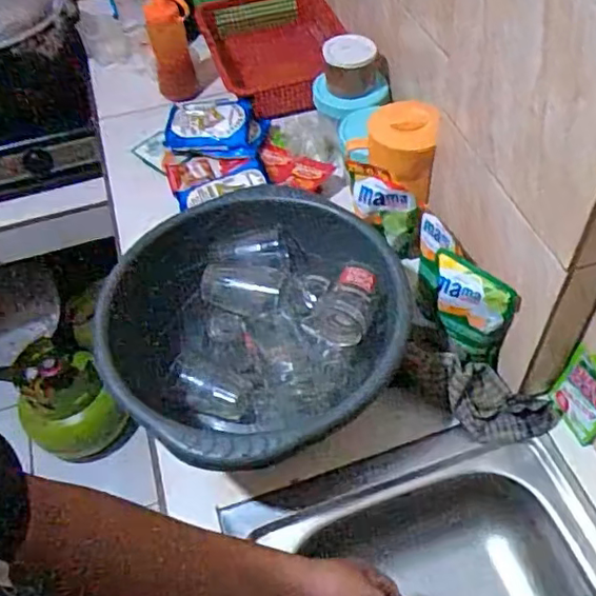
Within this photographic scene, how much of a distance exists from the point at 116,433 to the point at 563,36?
1384 millimetres

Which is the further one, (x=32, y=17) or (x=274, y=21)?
(x=274, y=21)

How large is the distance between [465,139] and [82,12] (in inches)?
44.02

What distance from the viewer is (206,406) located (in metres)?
0.804

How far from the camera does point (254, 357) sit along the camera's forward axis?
78.9 centimetres

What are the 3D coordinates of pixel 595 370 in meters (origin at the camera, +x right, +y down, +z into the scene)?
(0.343, 0.083, 0.717)

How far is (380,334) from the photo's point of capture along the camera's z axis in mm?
748

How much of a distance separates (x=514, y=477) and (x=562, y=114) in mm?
435

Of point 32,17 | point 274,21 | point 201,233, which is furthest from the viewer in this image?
point 274,21

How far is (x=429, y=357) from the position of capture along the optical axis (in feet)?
2.580

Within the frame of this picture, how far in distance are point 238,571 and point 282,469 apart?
0.228 metres

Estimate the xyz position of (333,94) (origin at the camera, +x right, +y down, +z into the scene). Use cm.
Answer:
(6.5, -37.3, 114.4)

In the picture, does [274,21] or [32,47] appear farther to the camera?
[274,21]

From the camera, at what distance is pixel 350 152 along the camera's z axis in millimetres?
902

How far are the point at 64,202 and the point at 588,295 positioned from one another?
3.589ft

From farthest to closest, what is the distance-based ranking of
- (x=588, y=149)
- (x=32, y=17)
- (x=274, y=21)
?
(x=274, y=21) > (x=32, y=17) > (x=588, y=149)

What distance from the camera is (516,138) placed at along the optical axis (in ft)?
2.158

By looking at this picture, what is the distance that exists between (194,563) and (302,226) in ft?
1.418

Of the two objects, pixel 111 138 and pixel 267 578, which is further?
pixel 111 138

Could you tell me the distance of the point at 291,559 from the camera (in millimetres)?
587

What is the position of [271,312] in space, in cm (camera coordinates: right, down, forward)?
(-3.2, 1.7, 76.4)

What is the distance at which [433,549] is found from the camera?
795 mm

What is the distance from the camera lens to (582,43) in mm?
507
